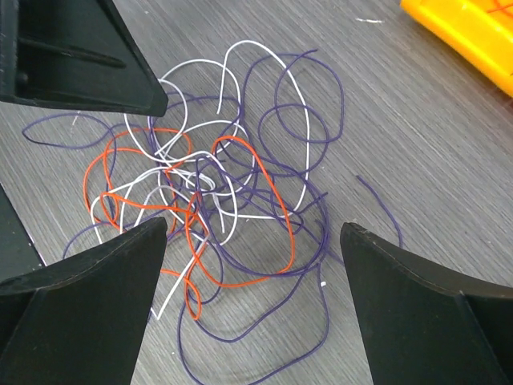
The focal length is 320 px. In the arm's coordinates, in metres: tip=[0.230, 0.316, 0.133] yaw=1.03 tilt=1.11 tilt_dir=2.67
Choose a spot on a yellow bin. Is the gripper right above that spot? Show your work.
Yellow bin: at (476, 27)
Spot straight below the gripper: (271, 245)
Error right in the picture ≈ 0.157 m
Error up in the picture ≈ 0.157 m
Picture right, in the arm's axes = (cos(yaw), sin(yaw)) = (cos(1.03), sin(1.03)) = (0.515, 0.857)
Picture up, in the arm's axes = (-sin(yaw), cos(yaw)) = (-0.857, 0.515)
Move = error right · picture right + error up · picture up = 0.157 · (0.515, 0.857) + 0.157 · (-0.857, 0.515) = (-0.054, 0.215) m
Target = tip + move = (0.230, 0.316) + (-0.054, 0.215) = (0.176, 0.531) m
Length of the move = √((-0.054)² + 0.215²) = 0.222 m
Lined up (within 0.02 m)? 0.222 ≥ 0.02, so no
